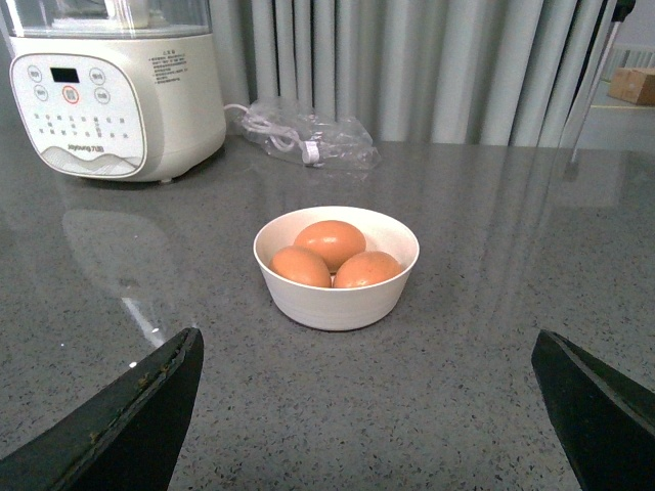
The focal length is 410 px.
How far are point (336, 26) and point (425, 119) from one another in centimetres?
21.4

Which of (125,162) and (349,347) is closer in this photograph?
(349,347)

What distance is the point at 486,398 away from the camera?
0.236 m

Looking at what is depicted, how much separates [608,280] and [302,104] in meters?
0.506

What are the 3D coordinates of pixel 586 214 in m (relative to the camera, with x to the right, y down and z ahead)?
(0.293, -0.041, 0.457)

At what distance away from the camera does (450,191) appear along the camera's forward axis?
20.01 inches

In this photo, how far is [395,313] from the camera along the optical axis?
0.301 m

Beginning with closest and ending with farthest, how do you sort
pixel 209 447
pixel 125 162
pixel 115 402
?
pixel 115 402 < pixel 209 447 < pixel 125 162

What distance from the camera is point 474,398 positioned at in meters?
0.235

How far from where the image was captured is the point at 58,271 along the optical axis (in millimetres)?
347

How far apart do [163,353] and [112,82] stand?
0.432 m

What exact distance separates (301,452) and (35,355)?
189 mm

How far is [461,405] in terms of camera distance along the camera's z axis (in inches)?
9.10

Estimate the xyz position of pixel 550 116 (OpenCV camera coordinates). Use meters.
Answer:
(0.363, -0.220, 0.661)

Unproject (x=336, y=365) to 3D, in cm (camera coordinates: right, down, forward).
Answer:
(0.5, 7.3, 25.7)

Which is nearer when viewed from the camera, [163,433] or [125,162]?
[163,433]

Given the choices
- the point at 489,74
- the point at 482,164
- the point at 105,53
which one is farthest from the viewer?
the point at 489,74

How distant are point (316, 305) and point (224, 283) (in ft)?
0.347

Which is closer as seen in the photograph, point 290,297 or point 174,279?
point 290,297

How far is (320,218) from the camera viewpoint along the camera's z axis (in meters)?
0.343

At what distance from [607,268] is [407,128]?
436 millimetres

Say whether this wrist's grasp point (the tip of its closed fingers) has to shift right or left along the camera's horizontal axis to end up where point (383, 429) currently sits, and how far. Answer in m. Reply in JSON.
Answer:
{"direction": "right", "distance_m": 0.022}

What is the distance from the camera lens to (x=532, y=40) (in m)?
0.600

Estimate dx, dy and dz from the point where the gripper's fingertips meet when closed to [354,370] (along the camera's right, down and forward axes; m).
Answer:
(0.008, 0.052, 0.153)

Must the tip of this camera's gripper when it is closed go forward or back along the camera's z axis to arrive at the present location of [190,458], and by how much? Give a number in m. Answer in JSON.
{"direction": "forward", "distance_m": 0.102}

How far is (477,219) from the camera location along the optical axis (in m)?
0.442

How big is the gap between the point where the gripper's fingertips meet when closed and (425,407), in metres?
0.153
